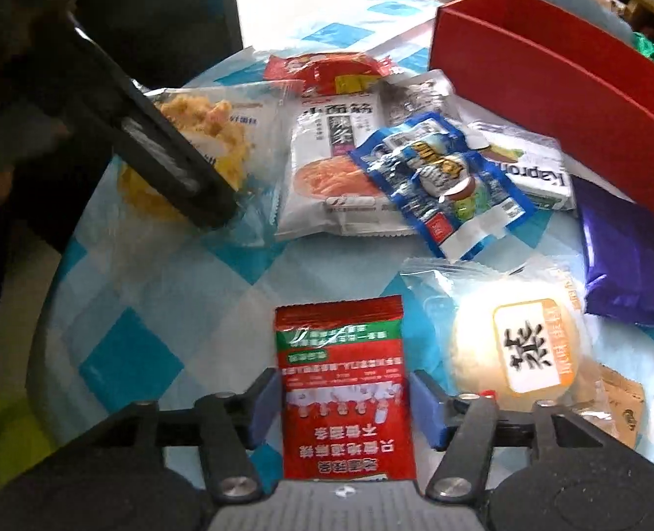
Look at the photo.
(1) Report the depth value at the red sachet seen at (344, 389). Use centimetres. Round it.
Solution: Somewhere near 14 cm.
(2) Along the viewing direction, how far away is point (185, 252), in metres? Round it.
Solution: Roughly 0.19 m from the viewpoint.
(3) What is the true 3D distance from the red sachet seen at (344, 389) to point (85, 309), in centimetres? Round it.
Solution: ~16 cm
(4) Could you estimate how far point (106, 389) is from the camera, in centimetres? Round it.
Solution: The camera is 16 cm from point (106, 389).
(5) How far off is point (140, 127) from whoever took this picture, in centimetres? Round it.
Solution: The camera is 13 cm from point (140, 127).
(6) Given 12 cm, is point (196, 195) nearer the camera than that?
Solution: No
